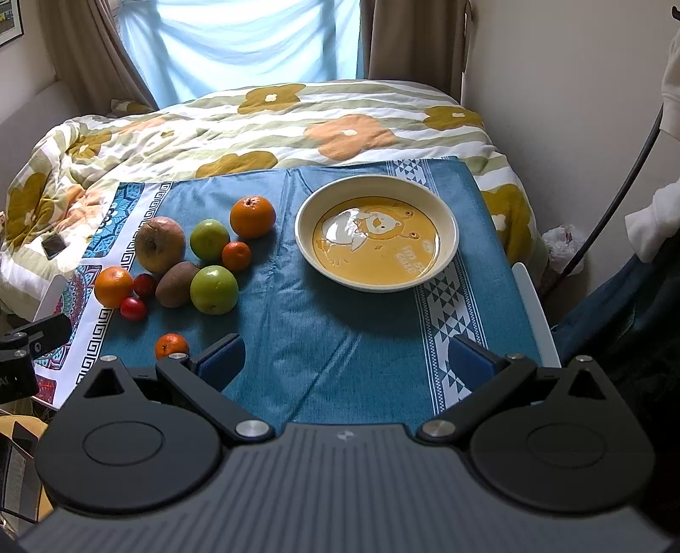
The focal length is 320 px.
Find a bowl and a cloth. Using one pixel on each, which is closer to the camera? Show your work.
Bowl: at (329, 196), depth ≈ 43.7 cm
Cloth: at (331, 352), depth ≈ 31.0 cm
Compare the depths: 31.0 < 43.7
Closer: cloth
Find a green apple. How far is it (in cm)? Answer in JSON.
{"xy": [213, 290], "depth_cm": 31.7}
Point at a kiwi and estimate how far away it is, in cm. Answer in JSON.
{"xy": [173, 289], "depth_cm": 33.0}
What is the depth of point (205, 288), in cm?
31.6
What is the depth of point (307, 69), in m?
1.47
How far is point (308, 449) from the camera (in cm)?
5.1
